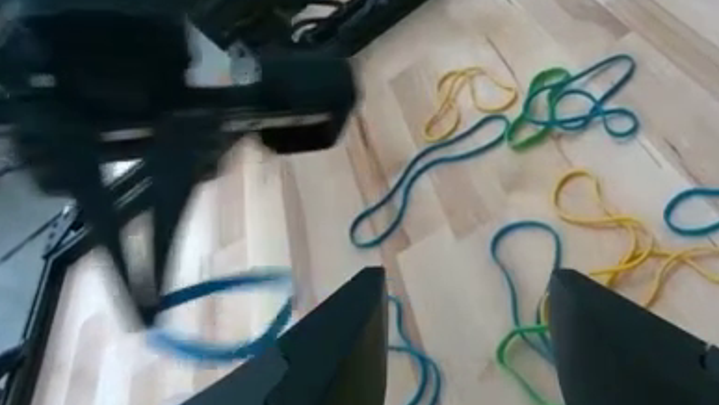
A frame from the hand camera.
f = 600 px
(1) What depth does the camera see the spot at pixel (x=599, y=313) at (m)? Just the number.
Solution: 0.083
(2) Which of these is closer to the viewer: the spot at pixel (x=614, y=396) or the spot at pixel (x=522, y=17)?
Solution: spot at pixel (x=614, y=396)
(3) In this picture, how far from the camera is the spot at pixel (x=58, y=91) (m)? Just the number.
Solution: 0.219
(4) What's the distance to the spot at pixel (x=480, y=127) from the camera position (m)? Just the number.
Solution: 0.440
